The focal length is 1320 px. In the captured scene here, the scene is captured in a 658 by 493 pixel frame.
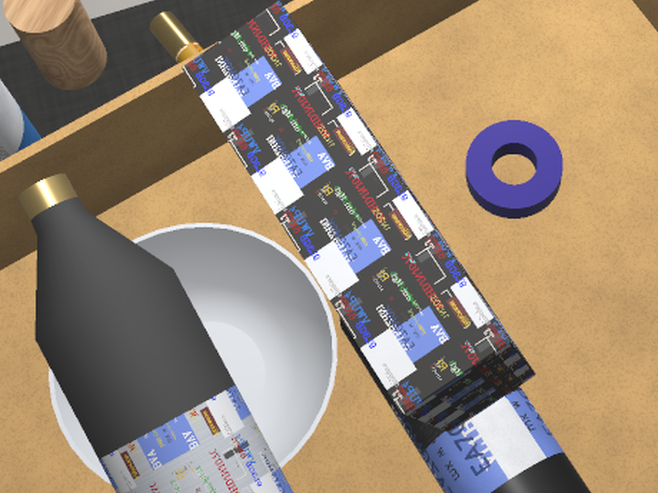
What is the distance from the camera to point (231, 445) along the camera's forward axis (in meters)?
0.739

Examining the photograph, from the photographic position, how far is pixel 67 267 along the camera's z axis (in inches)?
29.42

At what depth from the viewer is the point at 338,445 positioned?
2.859 feet

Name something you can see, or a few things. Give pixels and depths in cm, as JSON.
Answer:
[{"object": "bottle", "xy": [178, 437], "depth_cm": 72.9}, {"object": "box", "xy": [356, 223], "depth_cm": 66.8}, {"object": "cylinder", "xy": [55, 29], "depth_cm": 91.2}]

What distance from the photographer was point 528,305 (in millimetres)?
892

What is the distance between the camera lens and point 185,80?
0.858m

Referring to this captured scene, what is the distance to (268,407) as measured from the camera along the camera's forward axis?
88.0 centimetres

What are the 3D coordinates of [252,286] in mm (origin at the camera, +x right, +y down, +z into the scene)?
(-52, 27, 897)

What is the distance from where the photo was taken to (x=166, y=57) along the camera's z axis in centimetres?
99.1

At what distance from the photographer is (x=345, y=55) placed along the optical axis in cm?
94.1

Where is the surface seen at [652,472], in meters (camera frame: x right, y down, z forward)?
(0.209, 0.146, 0.844)
